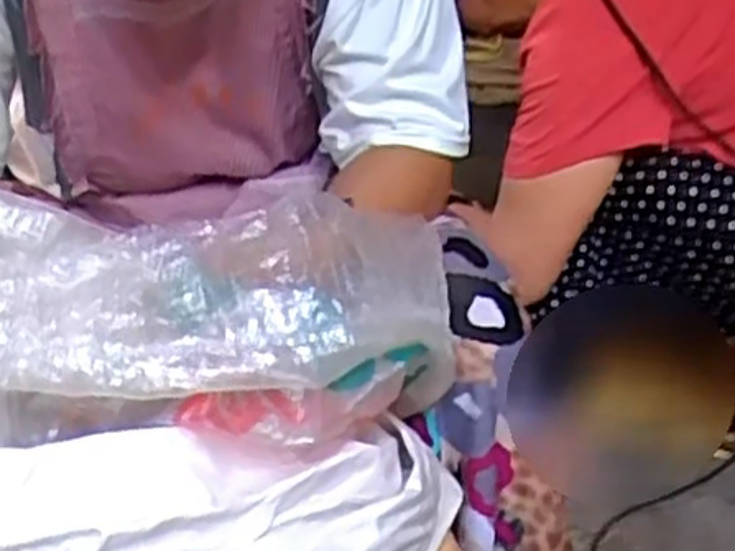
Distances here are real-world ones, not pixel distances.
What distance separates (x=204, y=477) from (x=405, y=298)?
0.490 feet

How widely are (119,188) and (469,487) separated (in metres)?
0.379

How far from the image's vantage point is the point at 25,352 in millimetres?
498

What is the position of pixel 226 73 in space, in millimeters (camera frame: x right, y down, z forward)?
(-112, -160, 803)

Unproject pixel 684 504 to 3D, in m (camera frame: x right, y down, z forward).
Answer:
(0.368, 0.269, 1.231)

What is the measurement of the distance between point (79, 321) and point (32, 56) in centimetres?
32.6

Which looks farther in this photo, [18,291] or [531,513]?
[531,513]

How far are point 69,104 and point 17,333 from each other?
0.334 meters

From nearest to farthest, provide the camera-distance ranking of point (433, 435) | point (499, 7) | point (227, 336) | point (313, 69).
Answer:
point (227, 336), point (433, 435), point (313, 69), point (499, 7)

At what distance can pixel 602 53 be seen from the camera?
41.62 inches

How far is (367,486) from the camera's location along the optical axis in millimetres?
579

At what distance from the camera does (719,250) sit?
3.536 feet

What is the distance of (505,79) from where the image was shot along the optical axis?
6.561 feet

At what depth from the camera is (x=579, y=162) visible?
3.588 ft

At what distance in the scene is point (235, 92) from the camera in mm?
819

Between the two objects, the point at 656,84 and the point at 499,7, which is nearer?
the point at 656,84

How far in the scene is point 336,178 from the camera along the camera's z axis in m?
0.848

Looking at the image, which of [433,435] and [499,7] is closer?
[433,435]

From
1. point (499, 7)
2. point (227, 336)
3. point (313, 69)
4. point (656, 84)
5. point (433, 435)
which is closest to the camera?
point (227, 336)

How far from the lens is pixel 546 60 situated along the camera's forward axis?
41.97 inches

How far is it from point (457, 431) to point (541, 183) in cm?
43.8

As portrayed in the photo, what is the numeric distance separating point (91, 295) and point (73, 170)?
1.127 ft

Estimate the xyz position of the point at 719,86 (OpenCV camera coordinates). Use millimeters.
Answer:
(347, -187, 1081)
